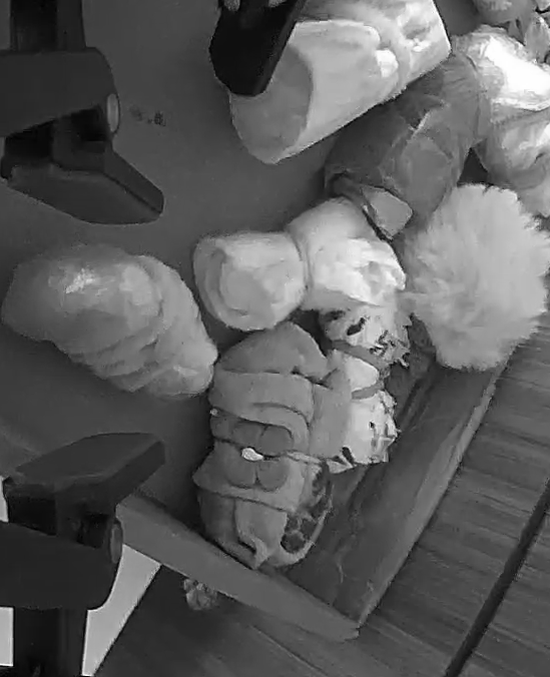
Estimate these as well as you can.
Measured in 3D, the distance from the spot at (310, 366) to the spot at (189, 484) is 4.8 centimetres.
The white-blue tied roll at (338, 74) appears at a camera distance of 17.4 centimetres.
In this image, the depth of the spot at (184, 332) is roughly 16.9 centimetres.
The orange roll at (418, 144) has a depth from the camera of 20.9 centimetres.
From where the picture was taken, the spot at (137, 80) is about 17.5 centimetres away.
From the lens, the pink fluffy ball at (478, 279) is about 21.8 centimetres away.
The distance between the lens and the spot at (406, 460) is 23.9 centimetres.
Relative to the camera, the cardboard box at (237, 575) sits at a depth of 18.0 centimetres.
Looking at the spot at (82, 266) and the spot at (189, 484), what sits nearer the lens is the spot at (82, 266).
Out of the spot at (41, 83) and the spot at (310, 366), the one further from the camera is the spot at (310, 366).
